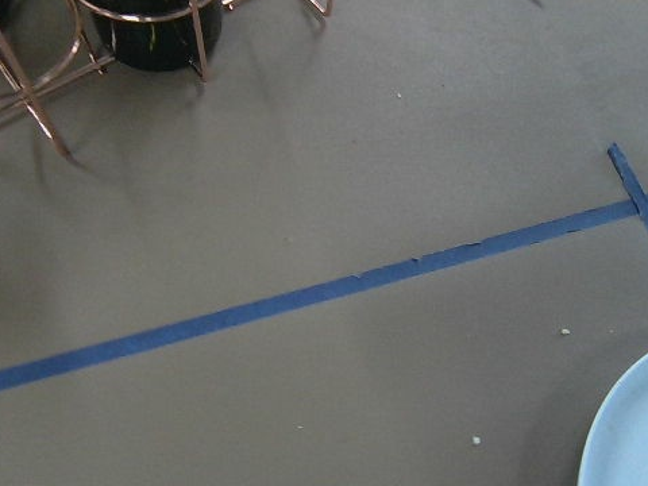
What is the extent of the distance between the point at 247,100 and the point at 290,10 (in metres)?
0.073

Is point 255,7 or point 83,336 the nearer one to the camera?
point 83,336

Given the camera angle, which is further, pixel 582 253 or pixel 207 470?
pixel 582 253

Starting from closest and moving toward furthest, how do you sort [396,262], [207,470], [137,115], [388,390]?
1. [207,470]
2. [388,390]
3. [396,262]
4. [137,115]

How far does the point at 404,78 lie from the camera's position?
37.2cm

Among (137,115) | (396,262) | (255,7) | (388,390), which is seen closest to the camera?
(388,390)

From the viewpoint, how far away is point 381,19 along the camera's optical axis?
0.390 meters

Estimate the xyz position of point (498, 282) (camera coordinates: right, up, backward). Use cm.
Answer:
(8.9, -2.0, -32.3)

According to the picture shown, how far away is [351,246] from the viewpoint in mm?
324

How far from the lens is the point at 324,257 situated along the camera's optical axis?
320 mm

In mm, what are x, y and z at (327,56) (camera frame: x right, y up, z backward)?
(2, 110, -375)

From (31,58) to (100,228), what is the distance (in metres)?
0.117

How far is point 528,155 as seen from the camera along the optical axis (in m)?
0.357

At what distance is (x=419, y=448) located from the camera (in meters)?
0.285

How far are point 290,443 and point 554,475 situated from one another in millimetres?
121

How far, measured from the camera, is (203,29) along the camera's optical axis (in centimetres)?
34.1

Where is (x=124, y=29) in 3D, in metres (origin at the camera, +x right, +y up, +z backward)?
(-0.103, 0.110, -0.326)

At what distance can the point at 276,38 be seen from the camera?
0.377 metres

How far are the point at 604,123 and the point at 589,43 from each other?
5.9 cm

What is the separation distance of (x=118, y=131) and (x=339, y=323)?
15.9 cm

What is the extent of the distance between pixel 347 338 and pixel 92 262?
131 mm

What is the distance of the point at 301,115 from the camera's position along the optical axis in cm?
35.6

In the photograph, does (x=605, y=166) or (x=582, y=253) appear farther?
(x=605, y=166)
